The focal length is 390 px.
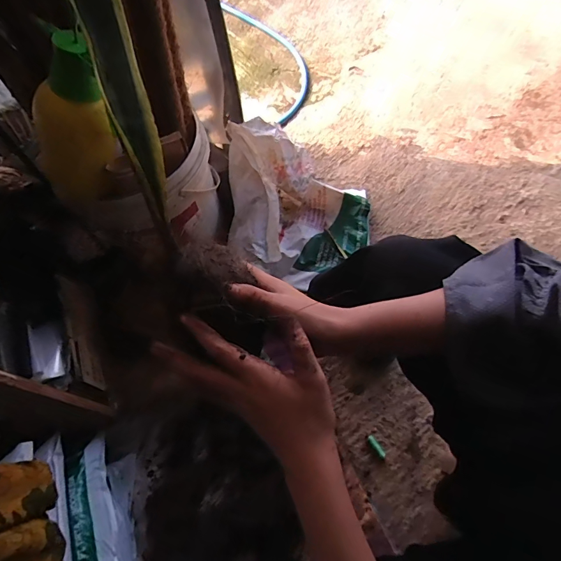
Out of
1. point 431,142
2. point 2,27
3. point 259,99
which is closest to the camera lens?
point 2,27

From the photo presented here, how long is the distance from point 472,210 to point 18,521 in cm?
115.0

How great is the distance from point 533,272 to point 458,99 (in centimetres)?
112.7

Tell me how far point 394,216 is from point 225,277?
86.1 centimetres

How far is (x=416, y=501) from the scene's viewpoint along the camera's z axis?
791 millimetres

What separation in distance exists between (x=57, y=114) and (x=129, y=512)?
2.369ft

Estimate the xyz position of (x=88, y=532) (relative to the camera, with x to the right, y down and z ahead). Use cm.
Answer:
(-30.7, 40.4, 65.4)

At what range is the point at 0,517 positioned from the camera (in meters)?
0.45

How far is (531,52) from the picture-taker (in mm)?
1335

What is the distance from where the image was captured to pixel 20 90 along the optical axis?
2.367ft

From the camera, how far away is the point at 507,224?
1.06 meters

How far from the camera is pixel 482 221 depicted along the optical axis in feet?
3.50

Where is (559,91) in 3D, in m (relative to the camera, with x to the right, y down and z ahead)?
(0.930, -0.629, 1.254)

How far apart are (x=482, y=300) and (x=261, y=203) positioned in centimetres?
61.8

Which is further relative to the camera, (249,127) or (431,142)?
(431,142)

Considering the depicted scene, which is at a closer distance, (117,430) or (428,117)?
(117,430)

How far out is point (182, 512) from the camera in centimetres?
77.4

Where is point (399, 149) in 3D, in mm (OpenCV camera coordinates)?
(369, -407, 1185)

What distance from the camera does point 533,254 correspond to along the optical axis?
0.41 m

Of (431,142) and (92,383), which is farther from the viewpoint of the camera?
(431,142)

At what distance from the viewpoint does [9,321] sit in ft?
2.27

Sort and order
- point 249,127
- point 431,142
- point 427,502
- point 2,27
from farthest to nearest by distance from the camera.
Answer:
point 431,142 > point 249,127 > point 427,502 > point 2,27

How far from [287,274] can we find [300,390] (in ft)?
2.29
